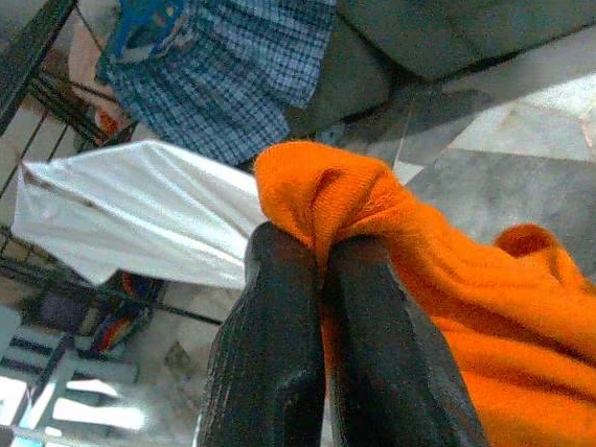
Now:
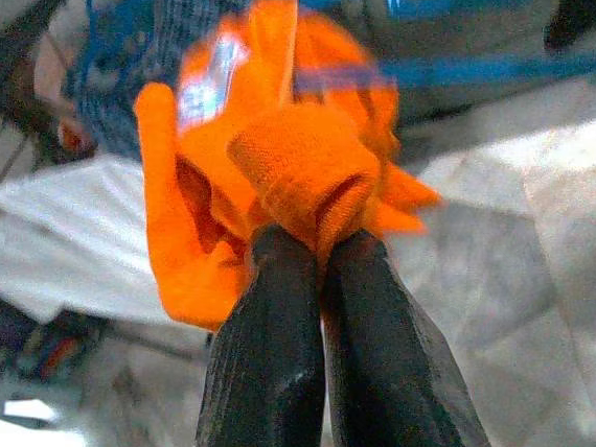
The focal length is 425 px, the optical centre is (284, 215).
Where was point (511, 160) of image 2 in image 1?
[568, 104]
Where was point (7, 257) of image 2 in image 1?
[59, 231]
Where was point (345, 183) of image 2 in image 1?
moved
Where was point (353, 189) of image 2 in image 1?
moved
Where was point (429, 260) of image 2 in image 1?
[479, 216]
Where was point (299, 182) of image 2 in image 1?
moved
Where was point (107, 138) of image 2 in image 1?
[144, 112]
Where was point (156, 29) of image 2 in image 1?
out of view
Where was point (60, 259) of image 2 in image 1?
[108, 230]
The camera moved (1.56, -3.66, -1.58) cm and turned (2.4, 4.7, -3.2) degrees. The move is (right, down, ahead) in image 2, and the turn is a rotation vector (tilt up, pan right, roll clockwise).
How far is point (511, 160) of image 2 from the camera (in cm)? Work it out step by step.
In image 1: (568, 104)
Lens distortion: small
With the camera's turn undone = (568, 104) rotated by (-2.4, -4.7, 3.2) degrees = (523, 142)
Shift in y = 142 - 160 = -18 px
Pixels from centre = 142 - 215 = -73 px
Depth = (focal length * move down - pixels from centre * move ahead) / shift = (425 * (-3.66) - (-73) * (-1.58)) / (-18) = (-1555.5 - 115.34) / (-18) = -1670.84 / (-18) = 92.8 cm
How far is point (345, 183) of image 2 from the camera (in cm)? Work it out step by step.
In image 1: it moved, so can't triangulate
Depth ~ 7.5 cm
